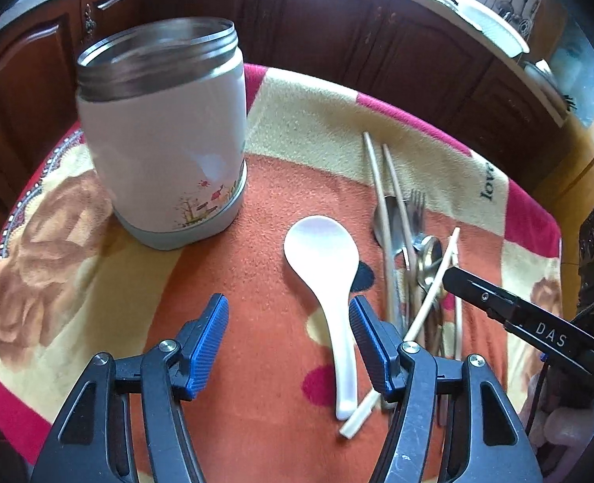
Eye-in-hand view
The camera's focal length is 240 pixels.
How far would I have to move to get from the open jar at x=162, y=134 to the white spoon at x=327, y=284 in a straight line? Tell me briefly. Estimated: 13.0 cm.
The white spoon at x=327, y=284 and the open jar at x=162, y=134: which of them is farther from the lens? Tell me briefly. The white spoon is farther.
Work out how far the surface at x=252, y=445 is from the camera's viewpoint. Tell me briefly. 10.6 cm.
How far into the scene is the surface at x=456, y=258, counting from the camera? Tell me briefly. 20.6 cm or so.
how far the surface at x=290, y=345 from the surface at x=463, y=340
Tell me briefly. I get 16.1 cm.
